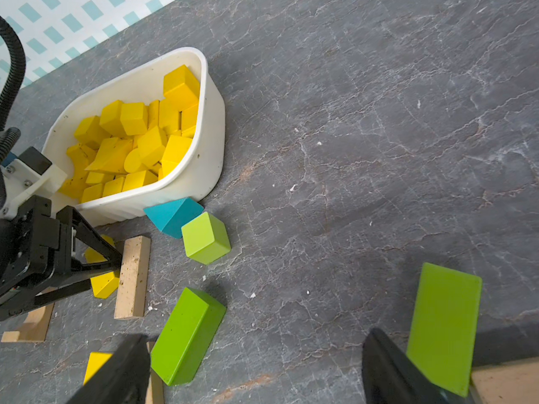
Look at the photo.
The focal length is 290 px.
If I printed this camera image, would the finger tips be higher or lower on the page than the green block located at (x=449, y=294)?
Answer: lower
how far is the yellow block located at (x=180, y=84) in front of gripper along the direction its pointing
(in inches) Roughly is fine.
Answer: 10in
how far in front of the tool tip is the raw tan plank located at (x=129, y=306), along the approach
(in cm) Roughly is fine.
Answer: 14cm
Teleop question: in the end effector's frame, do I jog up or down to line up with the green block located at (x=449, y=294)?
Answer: down
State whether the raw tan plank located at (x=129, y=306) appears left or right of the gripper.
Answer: left
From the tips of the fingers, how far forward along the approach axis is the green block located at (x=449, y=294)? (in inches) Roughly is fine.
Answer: 2in
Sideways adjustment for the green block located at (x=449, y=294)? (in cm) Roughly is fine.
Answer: 11cm right
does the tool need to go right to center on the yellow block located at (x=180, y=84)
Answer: nope
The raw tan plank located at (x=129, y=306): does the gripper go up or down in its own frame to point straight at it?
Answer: down
